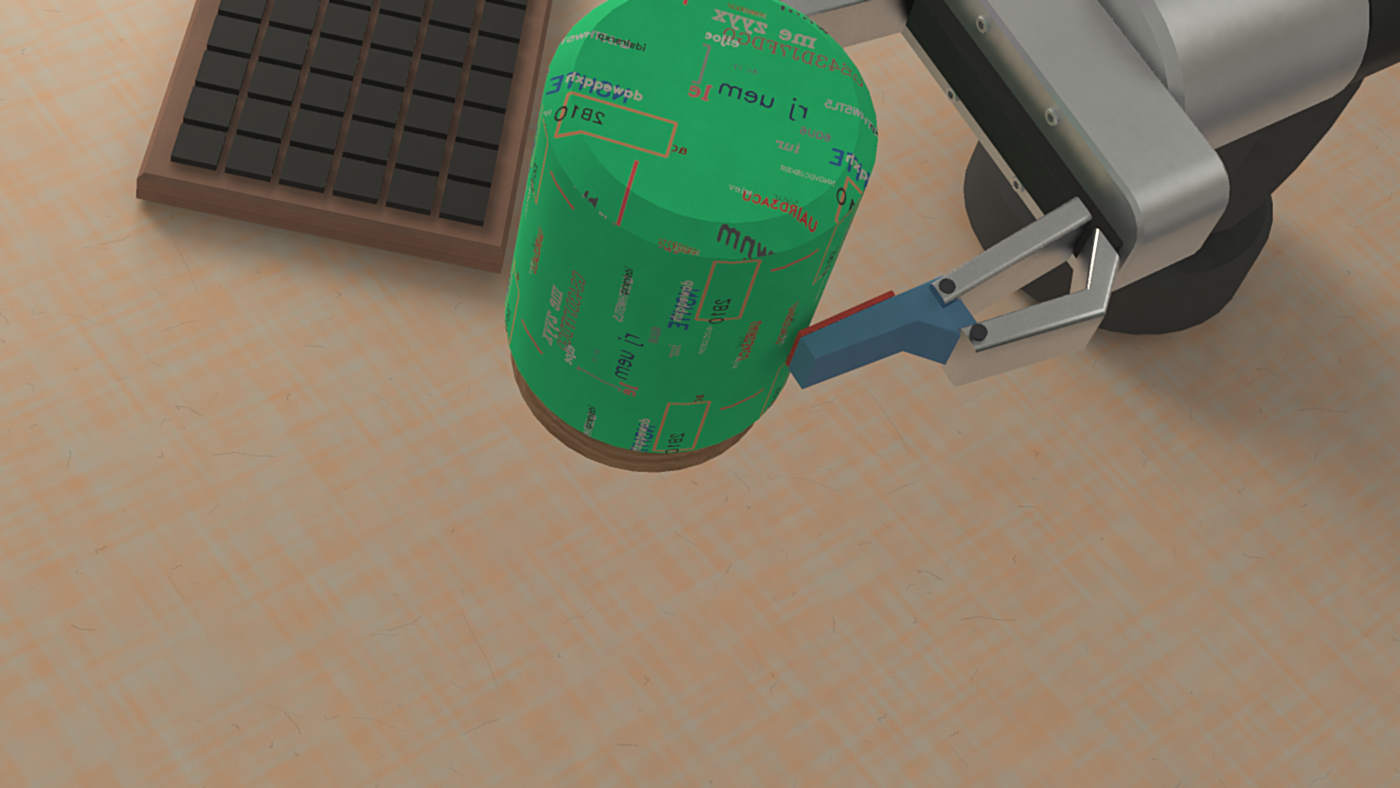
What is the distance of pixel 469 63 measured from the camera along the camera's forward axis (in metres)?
0.86

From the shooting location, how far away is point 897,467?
31.77 inches

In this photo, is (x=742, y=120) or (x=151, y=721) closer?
(x=742, y=120)

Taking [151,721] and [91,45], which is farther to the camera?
[91,45]

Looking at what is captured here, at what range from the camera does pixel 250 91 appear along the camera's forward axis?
0.83m

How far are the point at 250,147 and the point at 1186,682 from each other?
374 millimetres

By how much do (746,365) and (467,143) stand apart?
11.19 inches

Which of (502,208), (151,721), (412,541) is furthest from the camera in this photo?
(502,208)

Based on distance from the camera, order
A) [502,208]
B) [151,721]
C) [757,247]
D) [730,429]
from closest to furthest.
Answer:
[757,247] → [730,429] → [151,721] → [502,208]

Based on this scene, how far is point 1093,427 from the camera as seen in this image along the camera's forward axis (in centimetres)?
83.8

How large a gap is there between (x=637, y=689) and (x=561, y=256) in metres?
0.21

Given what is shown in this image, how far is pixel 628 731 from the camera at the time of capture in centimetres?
72.0

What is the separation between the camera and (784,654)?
0.75 metres

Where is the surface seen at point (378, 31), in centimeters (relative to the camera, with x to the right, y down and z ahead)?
(-12.0, -13.6, 85.8)

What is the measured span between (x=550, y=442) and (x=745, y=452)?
0.225ft

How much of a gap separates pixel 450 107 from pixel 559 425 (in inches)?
9.83

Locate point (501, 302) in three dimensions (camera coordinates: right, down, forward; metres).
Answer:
(-0.070, -0.032, 0.814)

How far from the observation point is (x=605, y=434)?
0.61 m

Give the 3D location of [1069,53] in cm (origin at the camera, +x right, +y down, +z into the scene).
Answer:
(10.0, -9.3, 62.4)

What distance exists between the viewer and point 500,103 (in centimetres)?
84.9

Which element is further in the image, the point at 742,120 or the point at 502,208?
the point at 502,208

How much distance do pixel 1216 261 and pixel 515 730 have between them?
0.33 meters

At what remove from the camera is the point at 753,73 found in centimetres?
55.1
